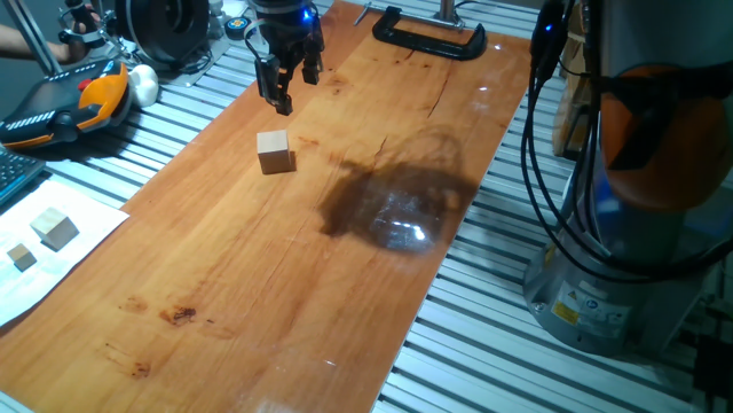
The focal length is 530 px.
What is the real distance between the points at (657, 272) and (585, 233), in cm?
9.5
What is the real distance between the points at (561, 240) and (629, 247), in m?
0.087
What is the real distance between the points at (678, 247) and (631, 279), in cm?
6.8
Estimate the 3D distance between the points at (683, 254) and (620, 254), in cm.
8.0
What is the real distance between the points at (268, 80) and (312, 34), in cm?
12.9
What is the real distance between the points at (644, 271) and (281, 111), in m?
0.545
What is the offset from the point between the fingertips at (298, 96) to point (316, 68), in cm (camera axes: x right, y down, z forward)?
2.9, -4.6, 0.2
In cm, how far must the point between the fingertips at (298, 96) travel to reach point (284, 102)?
5.5
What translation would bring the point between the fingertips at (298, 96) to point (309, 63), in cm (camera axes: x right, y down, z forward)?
1.9, -5.3, -0.2
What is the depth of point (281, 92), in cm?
77.4
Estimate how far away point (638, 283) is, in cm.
66.2
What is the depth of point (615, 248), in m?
0.656
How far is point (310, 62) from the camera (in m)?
0.841
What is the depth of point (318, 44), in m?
0.828
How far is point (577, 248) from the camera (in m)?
0.685
